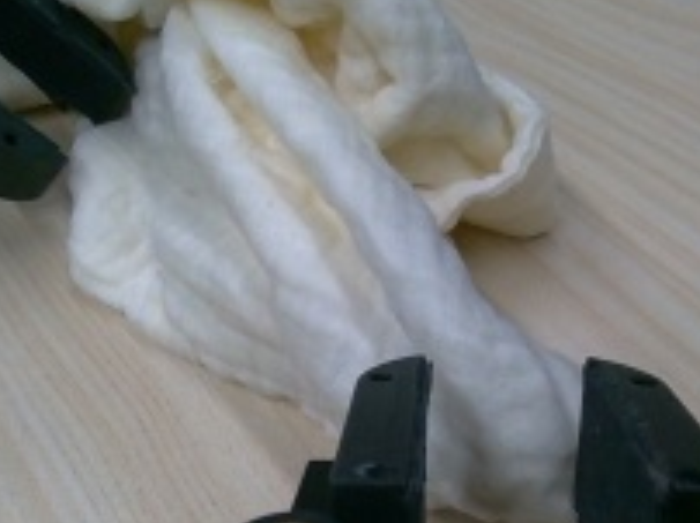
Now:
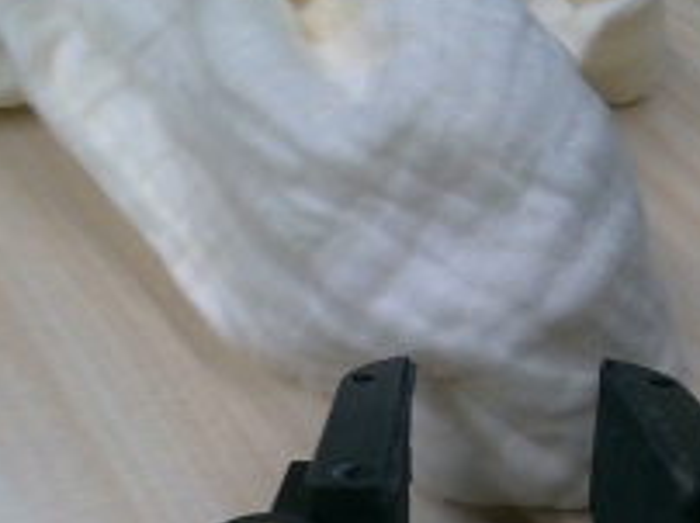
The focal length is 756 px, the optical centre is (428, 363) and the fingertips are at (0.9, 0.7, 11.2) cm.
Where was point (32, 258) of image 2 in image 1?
[15, 363]
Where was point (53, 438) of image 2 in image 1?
out of view
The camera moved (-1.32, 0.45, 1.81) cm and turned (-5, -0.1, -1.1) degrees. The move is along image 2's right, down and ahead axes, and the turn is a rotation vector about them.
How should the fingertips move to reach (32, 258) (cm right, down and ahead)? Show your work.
Same point in image 1: (15, 363)
Lens distortion: small
Without the rotation = (15, 363) rotated by (5, 0.1, 1.1) degrees = (16, 289)
Disparity in y = 289 - 258 = 31 px
Pixels from centre = 289 - 363 = -74 px
Depth = (focal length * move down - pixels from centre * move ahead) / disparity = (756 * 0.45 - (-74) * 1.81) / 31 = (340.2 - (-133.94)) / 31 = 474.14 / 31 = 15.3 cm
Right of the camera = (x - centre x) * depth / focal length = (32 - 428) * 15.3 / 756 = -8.0 cm
Down from the camera = (y - centre y) * depth / focal length = (258 - 363) * 15.3 / 756 = -2.1 cm
Offset = (right, down, depth) - fingertips = (-8.0, -2.1, 15.3) - (0.9, 0.7, 11.2) = (-8.9, -2.8, 4.1) cm
Is that point where the fingertips would close? no
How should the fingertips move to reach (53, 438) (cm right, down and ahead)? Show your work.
Same point in image 1: out of view, so can't triangulate
Depth: about 13.1 cm
Right of the camera = (x - centre x) * depth / focal length = (53 - 428) * 13.1 / 756 = -6.5 cm
Down from the camera = (y - centre y) * depth / focal length = (438 - 363) * 13.1 / 756 = 1.3 cm
Offset = (right, down, depth) - fingertips = (-6.5, 1.3, 13.1) - (0.9, 0.7, 11.2) = (-7.4, 0.6, 1.9) cm
Is that point where the fingertips would close? no
